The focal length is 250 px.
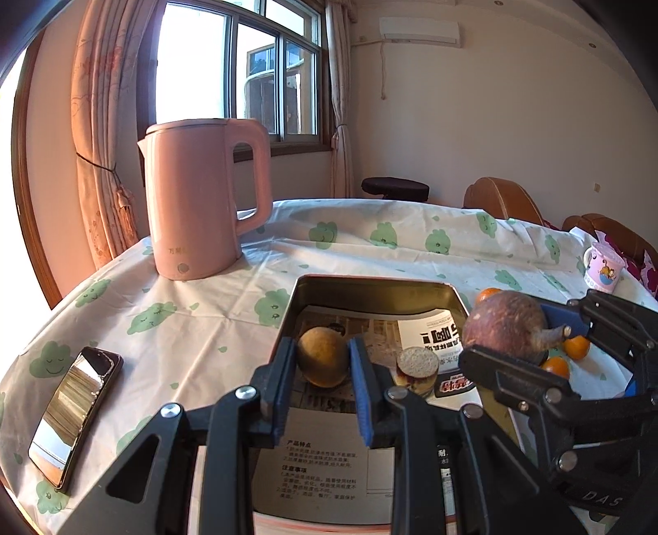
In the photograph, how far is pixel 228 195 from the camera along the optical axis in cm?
31.3

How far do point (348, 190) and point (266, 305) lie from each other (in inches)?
87.96

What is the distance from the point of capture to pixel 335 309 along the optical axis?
0.250 metres

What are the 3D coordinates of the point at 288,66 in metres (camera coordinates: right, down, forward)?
(-0.259, -1.696, 1.429)

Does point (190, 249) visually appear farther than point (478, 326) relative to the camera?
Yes

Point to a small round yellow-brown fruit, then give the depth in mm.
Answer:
(323,361), 108 mm

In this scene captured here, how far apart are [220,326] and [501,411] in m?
0.253

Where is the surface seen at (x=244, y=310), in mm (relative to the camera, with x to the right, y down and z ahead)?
(-82, 30, 256)

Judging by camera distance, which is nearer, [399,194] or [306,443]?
[306,443]

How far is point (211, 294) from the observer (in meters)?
0.282

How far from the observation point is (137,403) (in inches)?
5.77

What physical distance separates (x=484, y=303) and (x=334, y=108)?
2.370 meters

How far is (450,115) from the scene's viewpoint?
69.70 inches

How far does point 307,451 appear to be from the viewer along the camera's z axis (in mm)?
132

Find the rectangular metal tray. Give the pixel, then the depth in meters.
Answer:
(372, 290), 0.235 meters

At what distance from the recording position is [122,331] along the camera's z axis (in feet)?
0.708

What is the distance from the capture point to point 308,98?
5.958ft

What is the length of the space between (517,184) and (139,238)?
199.1cm

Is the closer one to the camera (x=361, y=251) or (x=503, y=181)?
(x=361, y=251)
